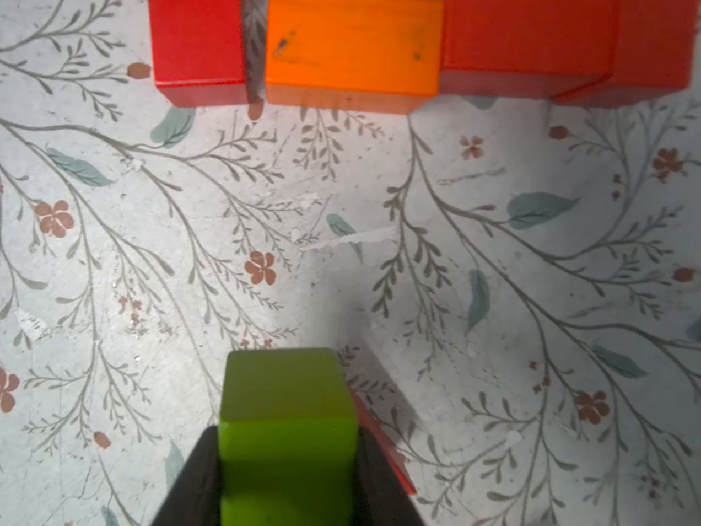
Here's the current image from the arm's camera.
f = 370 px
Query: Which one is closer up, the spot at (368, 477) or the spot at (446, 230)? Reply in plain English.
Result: The spot at (368, 477), by the look of it.
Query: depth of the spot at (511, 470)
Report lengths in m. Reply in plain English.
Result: 0.192 m or so.
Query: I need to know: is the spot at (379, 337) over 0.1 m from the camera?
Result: yes
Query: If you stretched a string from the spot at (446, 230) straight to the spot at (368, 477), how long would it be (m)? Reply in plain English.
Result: It comes to 0.111 m.
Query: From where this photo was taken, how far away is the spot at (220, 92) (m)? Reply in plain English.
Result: 0.125 m, roughly.
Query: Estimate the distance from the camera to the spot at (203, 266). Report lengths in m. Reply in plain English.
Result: Roughly 0.150 m.
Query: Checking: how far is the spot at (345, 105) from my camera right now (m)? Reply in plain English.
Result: Estimated at 0.144 m.
